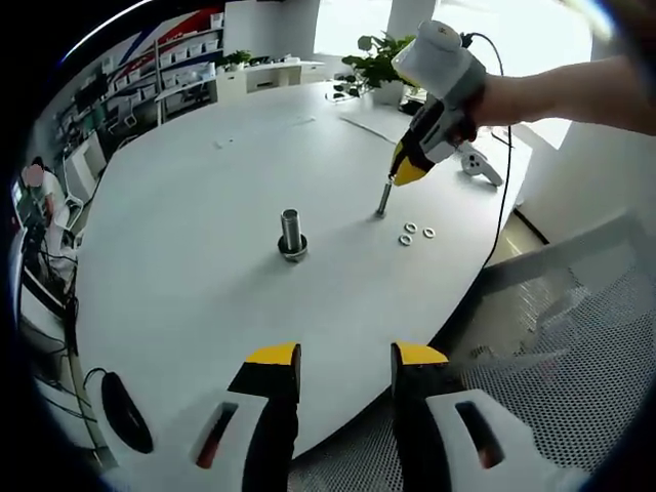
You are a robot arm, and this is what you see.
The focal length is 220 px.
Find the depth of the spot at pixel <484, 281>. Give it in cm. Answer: Roughly 29.6 centimeters.
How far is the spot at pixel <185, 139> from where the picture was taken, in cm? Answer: Roughly 47.4 centimeters.
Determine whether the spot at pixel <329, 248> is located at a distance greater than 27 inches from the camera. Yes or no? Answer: No.
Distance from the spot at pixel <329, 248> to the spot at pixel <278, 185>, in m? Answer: Roughly 0.162 meters.
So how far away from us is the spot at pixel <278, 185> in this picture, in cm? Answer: Roughly 35.4 centimeters.
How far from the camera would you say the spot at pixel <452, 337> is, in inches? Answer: Roughly 9.2 inches.
